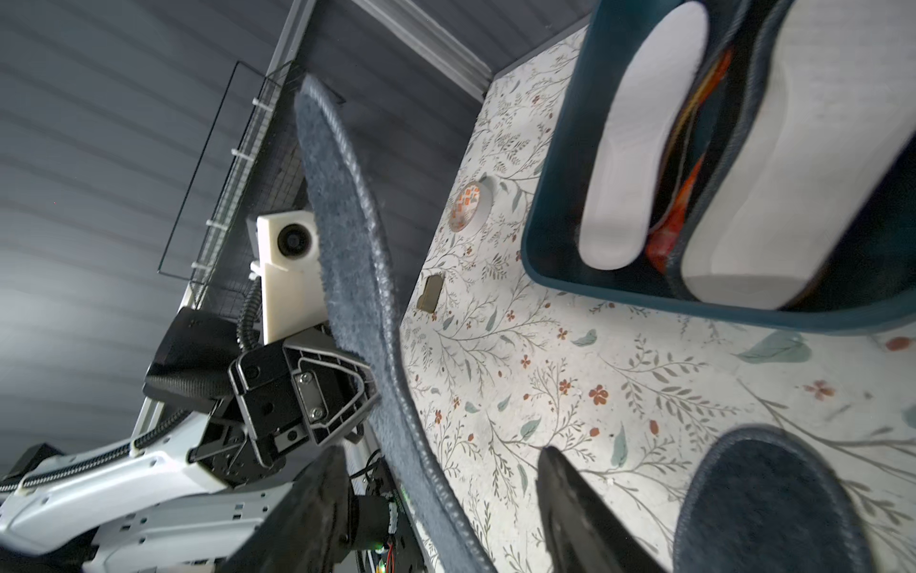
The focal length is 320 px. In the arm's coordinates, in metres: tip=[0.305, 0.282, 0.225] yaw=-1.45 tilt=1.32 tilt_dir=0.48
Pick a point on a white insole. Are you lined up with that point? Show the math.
White insole: pixel (660, 74)
Going straight down, the gripper lands at: (730, 512)
Error right in the picture ≈ 0.102 m (measured parallel to the ground, though from here the point appears left of the landing spot)
Error up in the picture ≈ 0.274 m
Picture right, in the arm's axes = (cos(yaw), sin(yaw)) = (cos(-1.45), sin(-1.45)) = (0.121, -0.993)
Picture up, in the arm's axes = (-sin(yaw), cos(yaw)) = (0.993, 0.121)
Move = error right * picture right + error up * picture up = 0.102 * (0.121, -0.993) + 0.274 * (0.993, 0.121) = (0.284, -0.068) m
Goal = tip + move = (0.305, 0.282) + (0.284, -0.068) = (0.589, 0.214) m
Distance to move = sqrt(0.284^2 + (-0.068)^2) = 0.292 m
Lined up (within 0.02 m)? 0.292 >= 0.02, so no
